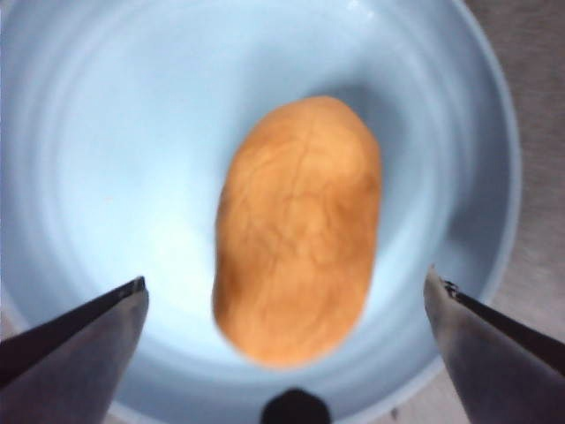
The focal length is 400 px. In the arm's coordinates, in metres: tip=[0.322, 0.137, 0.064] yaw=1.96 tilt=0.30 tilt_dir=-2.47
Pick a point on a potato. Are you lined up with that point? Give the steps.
Potato: at (300, 230)
Going straight down, the gripper lands at: (292, 306)
Error right in the picture ≈ 0.002 m
Error up in the picture ≈ 0.025 m
Picture right, in the arm's axes = (cos(yaw), sin(yaw)) = (cos(1.96), sin(1.96)) = (-0.379, 0.925)
Picture up, in the arm's axes = (-sin(yaw), cos(yaw)) = (-0.925, -0.379)
Move = error right × picture right + error up × picture up = 0.002 × (-0.379, 0.925) + 0.025 × (-0.925, -0.379) = (-0.024, -0.008) m
Goal = tip + move = (0.322, 0.137) + (-0.024, -0.008) = (0.298, 0.129) m
Distance to move = √((-0.024)² + (-0.008)²) = 0.025 m
Lined up (within 0.02 m)? 0.025 ≥ 0.02, so no
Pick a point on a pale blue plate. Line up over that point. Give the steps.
Pale blue plate: at (106, 132)
Going straight down, the gripper lands at: (292, 306)
Error right in the picture ≈ -0.080 m
Error up in the picture ≈ 0.056 m
Picture right, in the arm's axes = (cos(yaw), sin(yaw)) = (cos(1.96), sin(1.96)) = (-0.379, 0.925)
Picture up, in the arm's axes = (-sin(yaw), cos(yaw)) = (-0.925, -0.379)
Move = error right × picture right + error up × picture up = -0.080 × (-0.379, 0.925) + 0.056 × (-0.925, -0.379) = (-0.021, -0.095) m
Goal = tip + move = (0.322, 0.137) + (-0.021, -0.095) = (0.301, 0.042) m
Distance to move = √((-0.021)² + (-0.095)²) = 0.097 m
Lined up before the move (within 0.02 m)? 0.097 ≥ 0.02, so no
